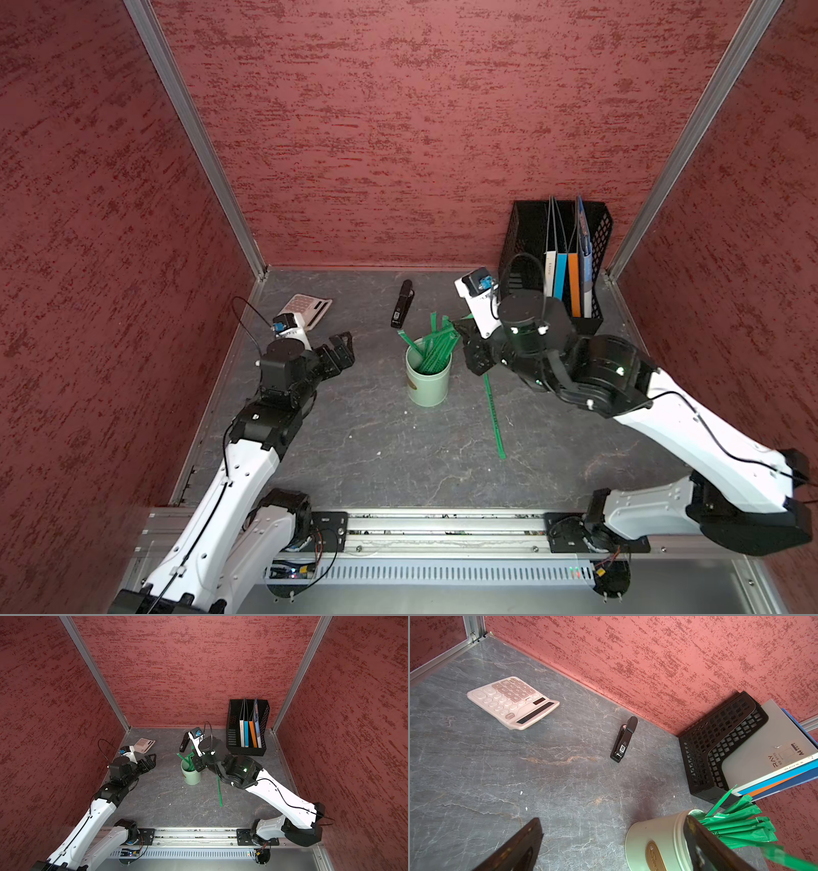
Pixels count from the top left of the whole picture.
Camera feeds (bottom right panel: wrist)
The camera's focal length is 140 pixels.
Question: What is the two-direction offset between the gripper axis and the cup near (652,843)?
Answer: Just 69 millimetres to the right and 167 millimetres down.

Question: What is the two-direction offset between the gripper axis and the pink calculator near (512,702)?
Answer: Just 222 millimetres to the left and 19 millimetres up.

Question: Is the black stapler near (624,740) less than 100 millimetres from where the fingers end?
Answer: nope

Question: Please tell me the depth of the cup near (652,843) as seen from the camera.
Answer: The cup near (652,843) sits about 244 millimetres away.

